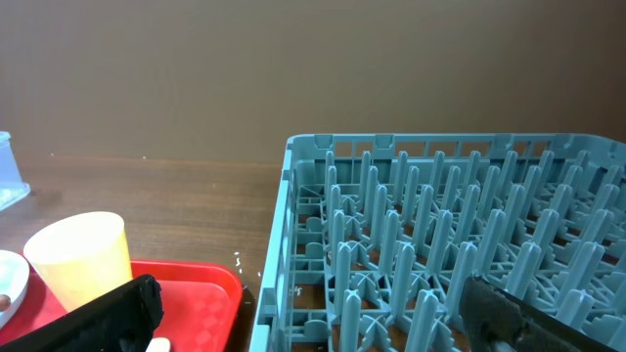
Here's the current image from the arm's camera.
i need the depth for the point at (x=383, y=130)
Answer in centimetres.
58.7 cm.
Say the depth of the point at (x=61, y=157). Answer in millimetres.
675 mm.
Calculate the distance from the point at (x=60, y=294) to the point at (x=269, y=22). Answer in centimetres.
46.6 cm.
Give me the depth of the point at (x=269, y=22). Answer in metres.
0.529 m.
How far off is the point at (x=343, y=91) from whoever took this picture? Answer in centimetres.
56.5 cm.
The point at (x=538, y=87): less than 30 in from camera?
Yes.
